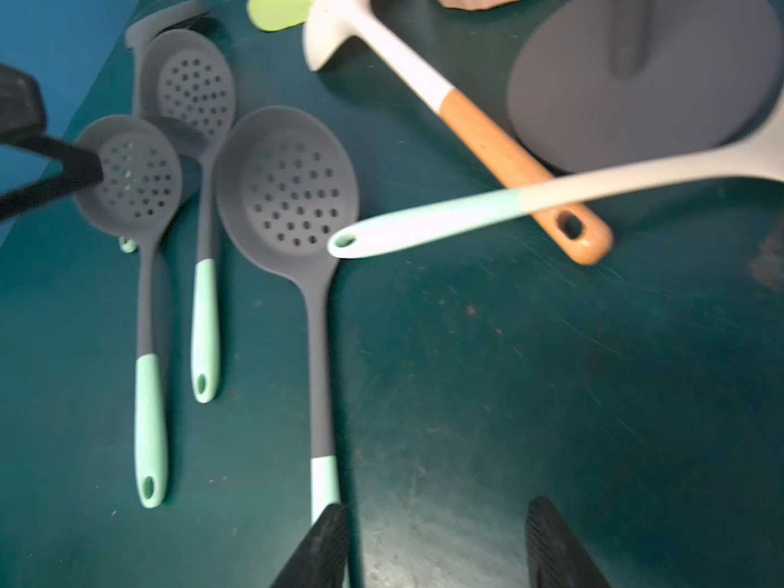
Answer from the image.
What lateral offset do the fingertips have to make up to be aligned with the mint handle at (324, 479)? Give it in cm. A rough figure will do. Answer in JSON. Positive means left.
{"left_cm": 6}
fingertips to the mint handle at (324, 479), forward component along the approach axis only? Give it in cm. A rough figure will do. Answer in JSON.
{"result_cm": 8}
